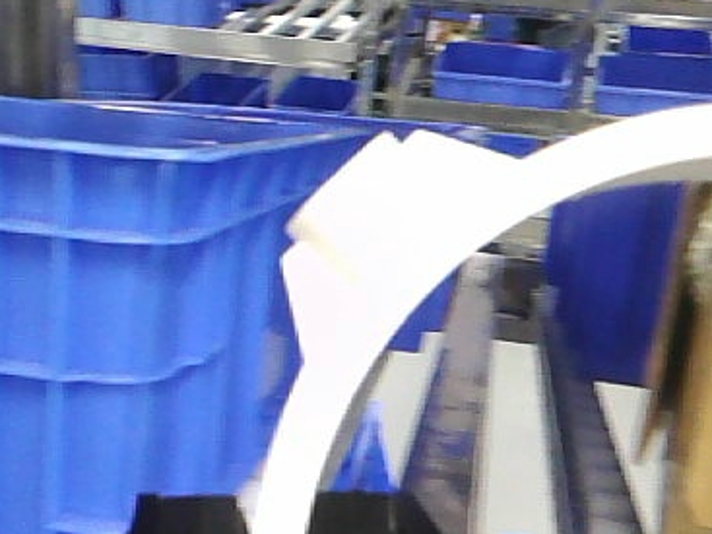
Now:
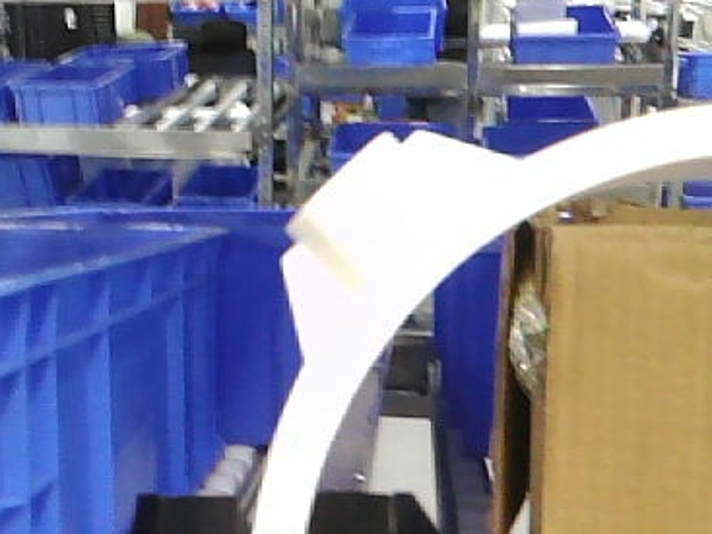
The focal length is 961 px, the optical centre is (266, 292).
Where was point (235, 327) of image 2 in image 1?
hidden
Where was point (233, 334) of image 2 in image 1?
hidden
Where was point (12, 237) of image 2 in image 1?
[159, 120]
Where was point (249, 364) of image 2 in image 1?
hidden
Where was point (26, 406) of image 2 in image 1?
[211, 273]
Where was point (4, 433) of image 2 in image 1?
[189, 295]
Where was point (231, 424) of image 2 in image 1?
hidden
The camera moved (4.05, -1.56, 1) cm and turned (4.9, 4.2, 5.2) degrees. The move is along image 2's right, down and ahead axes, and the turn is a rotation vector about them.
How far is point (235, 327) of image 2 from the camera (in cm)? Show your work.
Same point in image 1: hidden, so can't triangulate
Depth by eye ≈ 71.9 cm
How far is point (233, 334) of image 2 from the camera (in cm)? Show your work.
Same point in image 1: hidden, so can't triangulate
Depth by eye ≈ 72.0 cm
